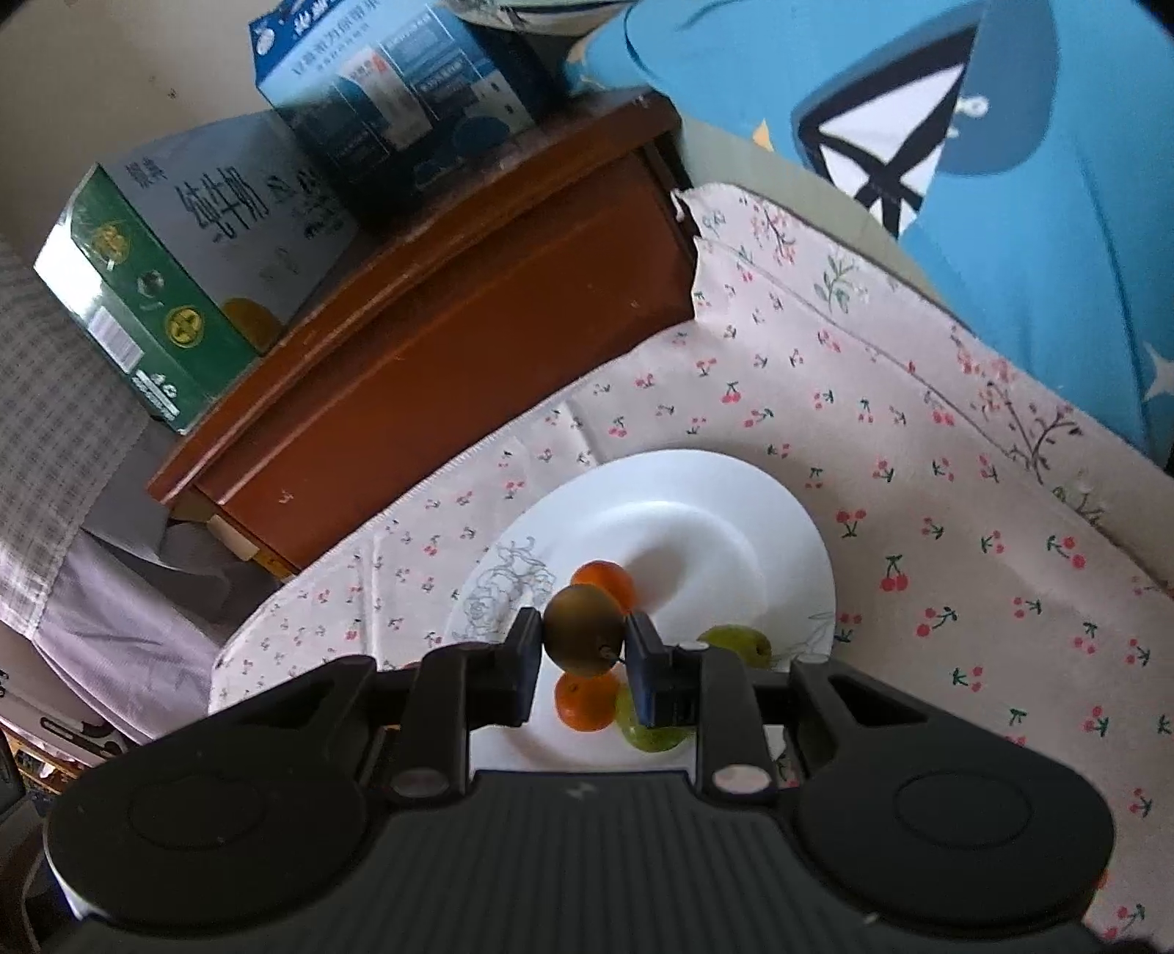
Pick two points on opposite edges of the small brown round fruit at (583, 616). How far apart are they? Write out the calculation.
Real span ≈ 2.5 cm
Endpoints: (583, 584), (583, 676)
Apparent span = 676 - 584 = 92 px
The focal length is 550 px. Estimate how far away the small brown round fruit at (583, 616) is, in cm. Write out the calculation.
Distance = focal length · real span / apparent span = 550 · 2.5 / 92 = 14.9 cm
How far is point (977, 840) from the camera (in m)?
0.037
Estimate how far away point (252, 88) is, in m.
0.455
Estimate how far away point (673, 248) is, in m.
0.348
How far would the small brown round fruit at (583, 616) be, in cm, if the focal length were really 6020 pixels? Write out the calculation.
Distance = focal length · real span / apparent span = 6020 · 2.5 / 92 = 163.6 cm
